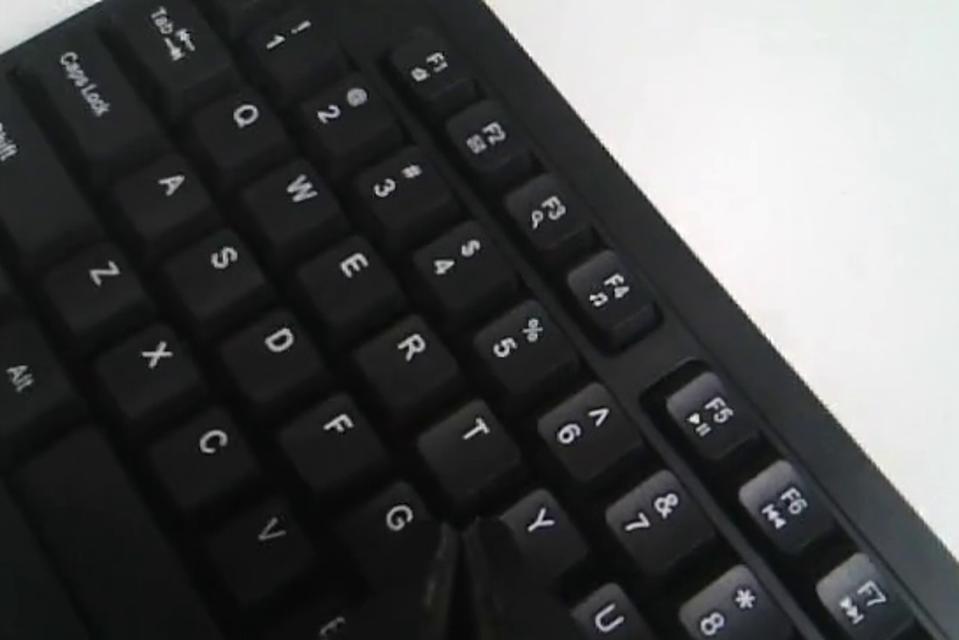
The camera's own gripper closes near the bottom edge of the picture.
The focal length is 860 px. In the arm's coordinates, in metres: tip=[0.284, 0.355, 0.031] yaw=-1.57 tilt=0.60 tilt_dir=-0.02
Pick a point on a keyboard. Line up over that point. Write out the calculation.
Keyboard: at (269, 285)
Going straight down, the gripper lands at: (451, 624)
Offset right in the picture ≈ -0.034 m
Offset up in the picture ≈ 0.058 m
Picture right, in the arm's axes = (cos(yaw), sin(yaw)) = (cos(-1.57), sin(-1.57)) = (0.001, -1.000)
Picture up, in the arm's axes = (-sin(yaw), cos(yaw)) = (1.000, 0.001)
Move = offset right * picture right + offset up * picture up = -0.034 * (0.001, -1.000) + 0.058 * (1.000, 0.001) = (0.058, 0.034) m
Target = tip + move = (0.284, 0.355) + (0.058, 0.034) = (0.342, 0.389) m
Distance to move = sqrt(0.058^2 + 0.034^2) = 0.067 m
Lined up before moving (within 0.02 m)? 0.067 >= 0.02, so no
